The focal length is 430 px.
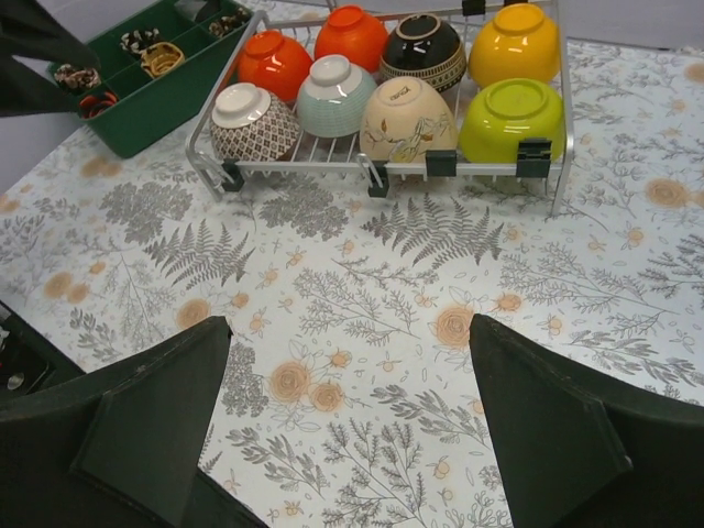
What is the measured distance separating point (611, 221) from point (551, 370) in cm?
42.0

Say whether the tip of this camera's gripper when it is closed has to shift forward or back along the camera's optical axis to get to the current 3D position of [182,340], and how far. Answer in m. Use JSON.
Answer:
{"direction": "back", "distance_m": 0.035}

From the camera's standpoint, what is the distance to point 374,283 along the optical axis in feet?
1.509

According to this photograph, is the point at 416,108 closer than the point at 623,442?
No

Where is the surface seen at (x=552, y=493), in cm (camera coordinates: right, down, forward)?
(4.1, 4.6, 8.7)

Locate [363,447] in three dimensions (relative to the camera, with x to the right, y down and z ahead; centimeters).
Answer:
(1.0, 15.6, 37.6)

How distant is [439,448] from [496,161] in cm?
28.1

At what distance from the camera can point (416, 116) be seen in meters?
0.436

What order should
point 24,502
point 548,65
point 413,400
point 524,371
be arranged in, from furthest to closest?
1. point 548,65
2. point 413,400
3. point 524,371
4. point 24,502

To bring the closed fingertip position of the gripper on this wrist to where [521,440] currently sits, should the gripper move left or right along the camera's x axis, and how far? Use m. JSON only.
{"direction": "right", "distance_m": 0.042}

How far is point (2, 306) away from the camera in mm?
557

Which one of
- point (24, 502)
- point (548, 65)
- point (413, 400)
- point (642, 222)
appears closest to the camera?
point (24, 502)

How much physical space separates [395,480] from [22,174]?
2.591 feet

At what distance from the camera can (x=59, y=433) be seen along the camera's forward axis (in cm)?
6.4

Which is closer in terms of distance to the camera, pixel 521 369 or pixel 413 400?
pixel 521 369

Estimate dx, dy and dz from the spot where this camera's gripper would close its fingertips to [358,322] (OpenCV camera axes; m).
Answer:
(0.007, 0.036, 0.290)

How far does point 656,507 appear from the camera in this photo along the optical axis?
0.061 meters

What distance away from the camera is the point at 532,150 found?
41.0cm

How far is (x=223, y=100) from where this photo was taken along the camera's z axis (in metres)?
0.506

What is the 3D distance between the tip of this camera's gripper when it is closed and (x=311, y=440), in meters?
0.277

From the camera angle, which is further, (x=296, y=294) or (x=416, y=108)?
(x=296, y=294)

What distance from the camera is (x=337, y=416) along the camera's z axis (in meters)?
0.395

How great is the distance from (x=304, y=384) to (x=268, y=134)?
28.8 cm

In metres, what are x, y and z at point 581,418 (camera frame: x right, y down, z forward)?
(0.041, 0.027, 0.076)

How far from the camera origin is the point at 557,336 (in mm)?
392

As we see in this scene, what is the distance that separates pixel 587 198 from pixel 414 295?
8.52 inches

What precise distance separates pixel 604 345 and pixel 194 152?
1.557 ft
